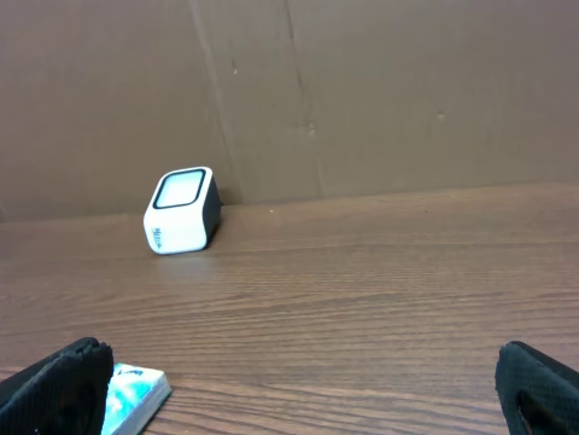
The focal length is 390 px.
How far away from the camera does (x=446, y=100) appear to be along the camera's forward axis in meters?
0.543

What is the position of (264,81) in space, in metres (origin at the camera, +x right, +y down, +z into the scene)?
(-0.037, -0.209, 0.604)

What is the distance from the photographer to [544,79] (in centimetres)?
49.6

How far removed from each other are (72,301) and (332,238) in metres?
0.347

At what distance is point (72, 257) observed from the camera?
645 mm

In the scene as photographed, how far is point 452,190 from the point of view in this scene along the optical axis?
592 millimetres

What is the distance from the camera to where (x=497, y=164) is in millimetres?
564

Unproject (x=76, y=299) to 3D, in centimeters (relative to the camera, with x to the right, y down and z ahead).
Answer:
(-27.7, 10.6, 52.5)

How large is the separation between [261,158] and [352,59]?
0.717 feet

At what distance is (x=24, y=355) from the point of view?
0.434 m

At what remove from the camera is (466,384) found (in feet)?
0.934

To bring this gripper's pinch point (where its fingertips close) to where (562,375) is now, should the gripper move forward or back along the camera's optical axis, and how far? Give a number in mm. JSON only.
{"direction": "back", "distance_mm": 22}

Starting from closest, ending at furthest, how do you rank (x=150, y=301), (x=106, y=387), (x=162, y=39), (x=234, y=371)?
(x=106, y=387)
(x=234, y=371)
(x=150, y=301)
(x=162, y=39)

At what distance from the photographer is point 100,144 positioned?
74.9cm

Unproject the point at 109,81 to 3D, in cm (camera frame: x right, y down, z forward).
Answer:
(-30.6, -23.2, 68.1)

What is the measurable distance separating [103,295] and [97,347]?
476 millimetres

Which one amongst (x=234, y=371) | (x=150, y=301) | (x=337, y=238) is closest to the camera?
(x=234, y=371)

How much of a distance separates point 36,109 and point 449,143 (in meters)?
0.742

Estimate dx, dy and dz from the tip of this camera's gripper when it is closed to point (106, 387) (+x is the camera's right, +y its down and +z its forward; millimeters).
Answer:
(-48, 5, -1)

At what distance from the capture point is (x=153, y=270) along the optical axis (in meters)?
0.554

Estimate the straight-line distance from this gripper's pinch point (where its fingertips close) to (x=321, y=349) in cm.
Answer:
27.0

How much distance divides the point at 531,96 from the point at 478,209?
17.0cm

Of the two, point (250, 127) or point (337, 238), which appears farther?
point (250, 127)

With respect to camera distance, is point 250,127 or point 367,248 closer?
point 367,248

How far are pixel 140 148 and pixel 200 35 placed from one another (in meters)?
0.240

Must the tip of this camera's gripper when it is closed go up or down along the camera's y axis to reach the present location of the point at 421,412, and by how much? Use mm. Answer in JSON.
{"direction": "down", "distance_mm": 105}

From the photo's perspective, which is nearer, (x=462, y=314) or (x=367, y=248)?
(x=462, y=314)
